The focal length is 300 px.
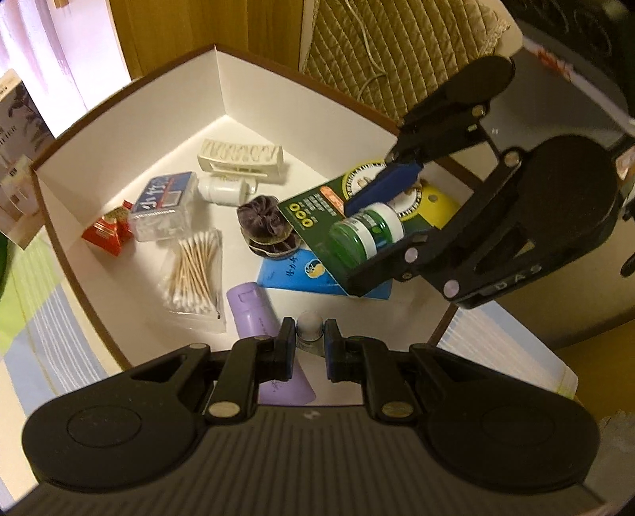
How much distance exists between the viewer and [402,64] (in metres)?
0.503

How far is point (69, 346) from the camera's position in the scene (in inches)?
8.30

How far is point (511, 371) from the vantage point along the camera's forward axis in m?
0.232

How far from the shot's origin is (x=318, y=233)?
18.7 centimetres

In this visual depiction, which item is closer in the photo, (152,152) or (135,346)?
(135,346)

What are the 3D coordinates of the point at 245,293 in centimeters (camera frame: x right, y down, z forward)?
(-5.2, 3.2, 22.7)

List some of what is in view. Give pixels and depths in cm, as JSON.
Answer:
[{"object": "white bottle", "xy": [222, 189], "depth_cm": 27.2}, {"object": "white box", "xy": [119, 131], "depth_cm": 23.8}, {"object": "blue label", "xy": [163, 204], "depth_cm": 22.3}, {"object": "purple scrunchie", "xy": [260, 216], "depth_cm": 25.0}, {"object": "pale rounded cap", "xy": [310, 324], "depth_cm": 14.1}, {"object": "red packet", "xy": [107, 232], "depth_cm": 23.3}]

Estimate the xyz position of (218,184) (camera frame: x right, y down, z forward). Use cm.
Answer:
(-9.0, -6.7, 27.2)

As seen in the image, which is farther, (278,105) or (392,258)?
(278,105)

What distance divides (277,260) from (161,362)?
0.616 ft

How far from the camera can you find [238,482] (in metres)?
0.037

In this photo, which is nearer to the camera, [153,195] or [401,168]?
[401,168]

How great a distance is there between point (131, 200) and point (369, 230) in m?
0.271

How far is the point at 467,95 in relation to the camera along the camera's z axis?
12.7cm

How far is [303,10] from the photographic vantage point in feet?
1.930

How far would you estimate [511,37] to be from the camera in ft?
1.153

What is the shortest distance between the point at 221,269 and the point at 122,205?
0.134 meters

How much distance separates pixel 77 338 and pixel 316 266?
0.250 m
